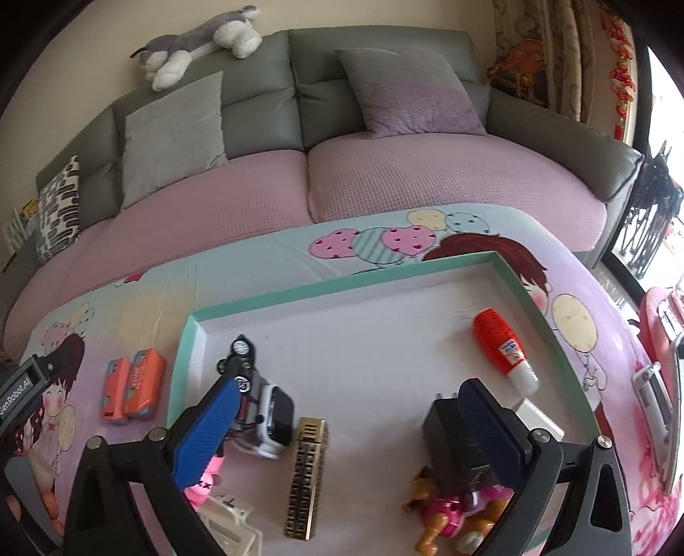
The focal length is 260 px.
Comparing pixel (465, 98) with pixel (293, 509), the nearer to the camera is pixel (293, 509).
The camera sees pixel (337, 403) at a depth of 0.18 metres.
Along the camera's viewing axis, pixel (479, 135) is 0.62 metres out.
